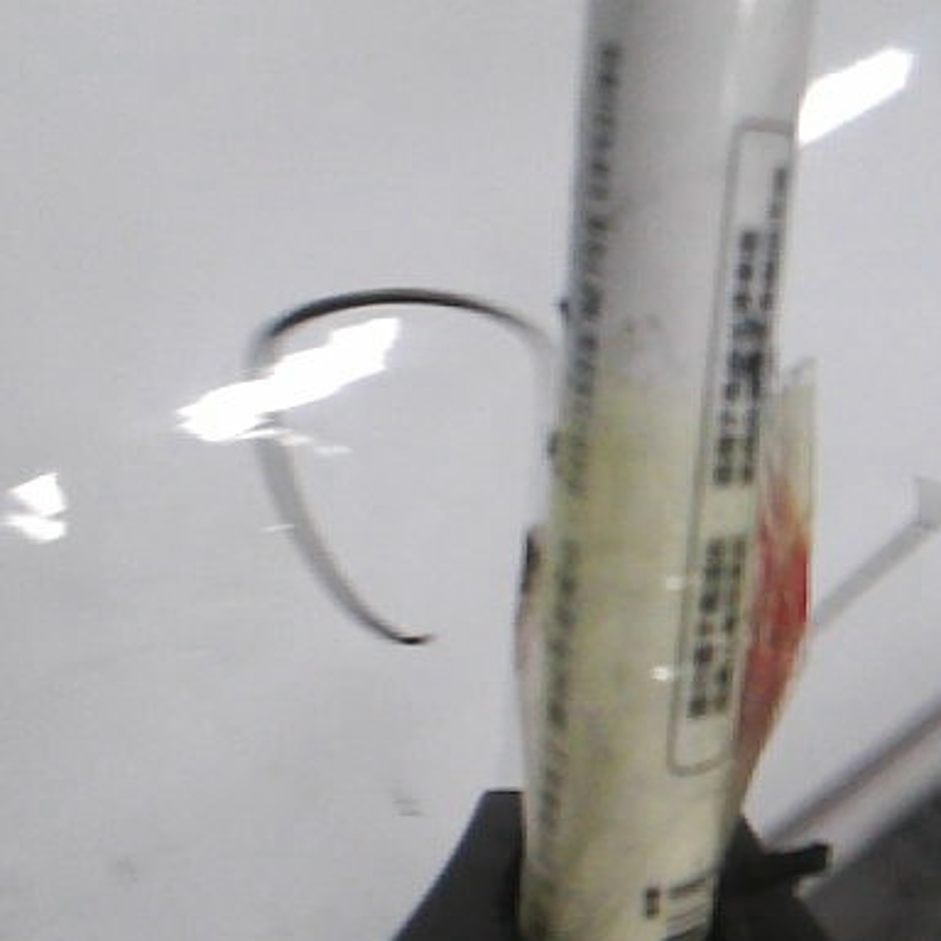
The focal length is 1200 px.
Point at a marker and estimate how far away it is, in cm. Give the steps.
Position in the image: (670, 486)
Endpoints: (542, 571), (752, 589)
Apparent size = sqrt((752 - 542)^2 + (589 - 571)^2) = 211 px
Physical size ≈ 1.4 cm
Depth = focal length * physical size / apparent size = 1200 * 1.4 / 211 = 8.0 cm
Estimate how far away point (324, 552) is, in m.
0.25
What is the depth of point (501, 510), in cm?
26.9
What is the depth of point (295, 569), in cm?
24.6
